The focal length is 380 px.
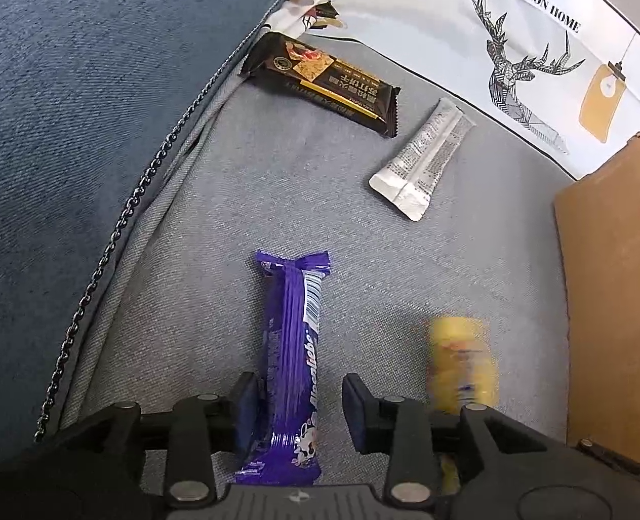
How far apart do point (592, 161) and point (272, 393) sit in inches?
20.07

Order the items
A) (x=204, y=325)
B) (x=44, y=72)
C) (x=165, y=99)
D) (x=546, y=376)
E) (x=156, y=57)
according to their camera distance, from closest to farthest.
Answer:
(x=44, y=72)
(x=156, y=57)
(x=165, y=99)
(x=204, y=325)
(x=546, y=376)

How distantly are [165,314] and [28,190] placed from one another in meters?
0.099

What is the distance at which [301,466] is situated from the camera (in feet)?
0.413

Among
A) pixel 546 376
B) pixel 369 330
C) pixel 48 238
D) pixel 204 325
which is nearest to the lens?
pixel 48 238

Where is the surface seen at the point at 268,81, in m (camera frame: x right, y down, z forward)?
(-0.035, -0.129, 0.247)

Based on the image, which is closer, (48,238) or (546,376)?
(48,238)

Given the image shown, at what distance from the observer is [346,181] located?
241 mm

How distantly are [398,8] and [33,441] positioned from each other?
1.631ft

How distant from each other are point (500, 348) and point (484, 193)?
0.128m

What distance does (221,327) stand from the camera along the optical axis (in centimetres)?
17.2

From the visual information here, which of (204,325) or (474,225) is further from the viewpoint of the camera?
(474,225)

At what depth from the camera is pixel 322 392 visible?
0.175m

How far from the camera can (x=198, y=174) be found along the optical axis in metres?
0.206

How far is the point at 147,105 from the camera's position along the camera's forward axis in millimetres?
131

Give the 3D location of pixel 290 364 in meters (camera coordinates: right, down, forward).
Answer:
(-0.011, 0.040, 0.141)

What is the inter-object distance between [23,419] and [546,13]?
1.976 feet

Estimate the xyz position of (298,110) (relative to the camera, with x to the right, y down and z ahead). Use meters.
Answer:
(-0.015, -0.109, 0.259)

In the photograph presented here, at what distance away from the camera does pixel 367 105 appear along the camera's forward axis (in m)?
0.260

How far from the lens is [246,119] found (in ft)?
0.791

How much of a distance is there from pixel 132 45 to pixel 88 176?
0.155 feet

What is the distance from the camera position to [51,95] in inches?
2.85

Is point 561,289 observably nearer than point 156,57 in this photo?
No
